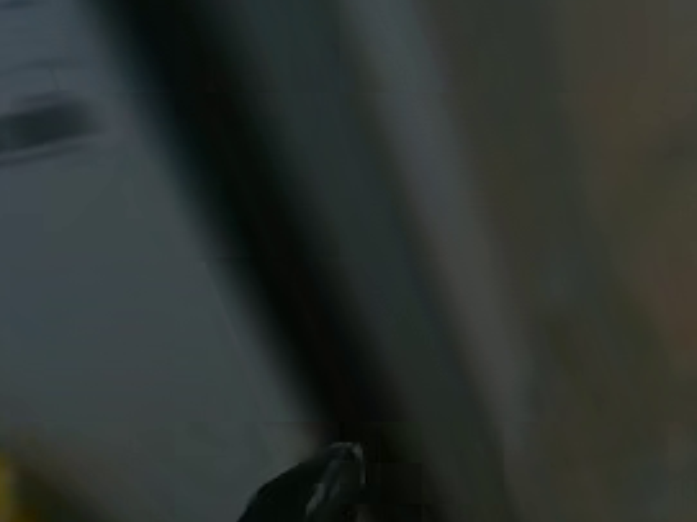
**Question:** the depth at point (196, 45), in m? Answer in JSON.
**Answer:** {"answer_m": 0.321}

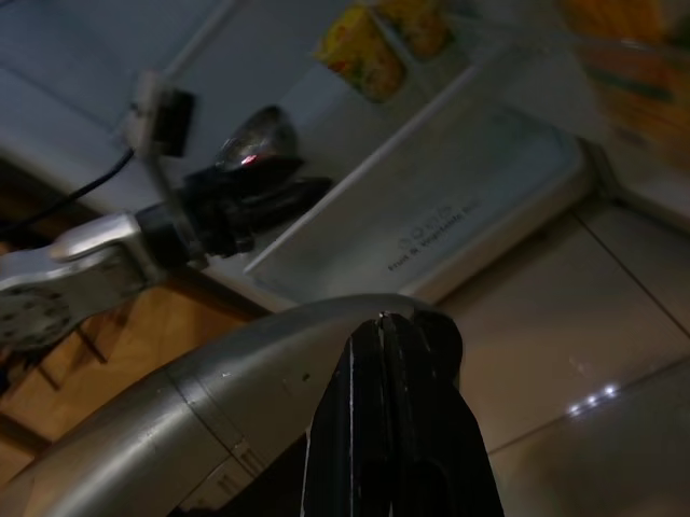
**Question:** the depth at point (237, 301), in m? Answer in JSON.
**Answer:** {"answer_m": 0.637}

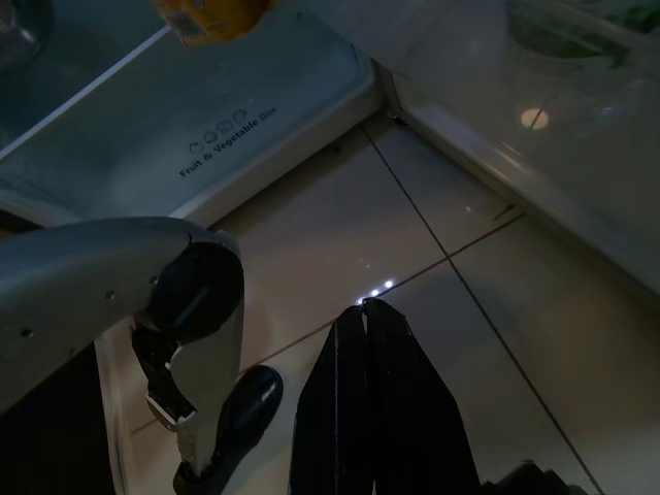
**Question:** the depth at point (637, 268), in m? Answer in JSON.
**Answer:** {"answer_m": 0.402}

